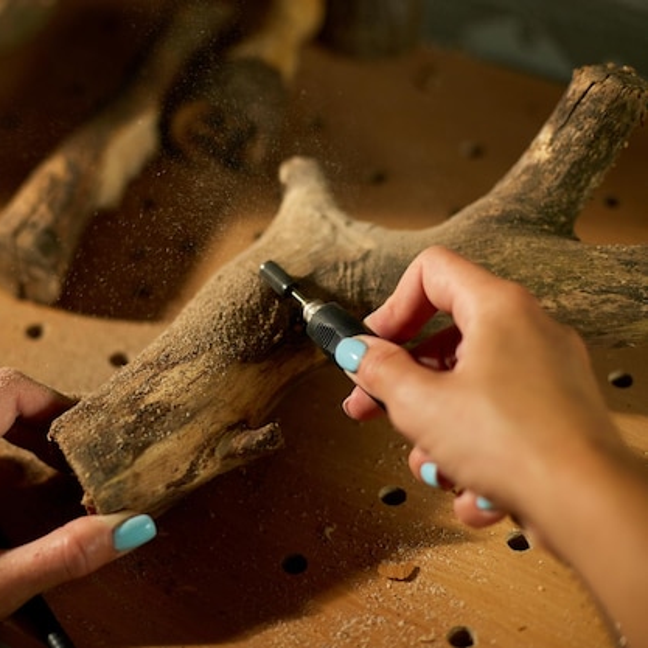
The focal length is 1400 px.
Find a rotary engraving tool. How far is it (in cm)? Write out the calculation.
Position in the image: (314, 311)
Edge pixels: (260, 266), (372, 334)
Span in the image = sqrt((372 - 260)**2 + (334 - 266)**2) = 131 px
Physical span ~ 5.5 cm
Distance from the camera = focal length * physical span / span in the image = 1400 * 5.5 / 131 = 58.8 cm
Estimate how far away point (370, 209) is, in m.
0.768
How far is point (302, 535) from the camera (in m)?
0.647
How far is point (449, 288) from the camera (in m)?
0.543
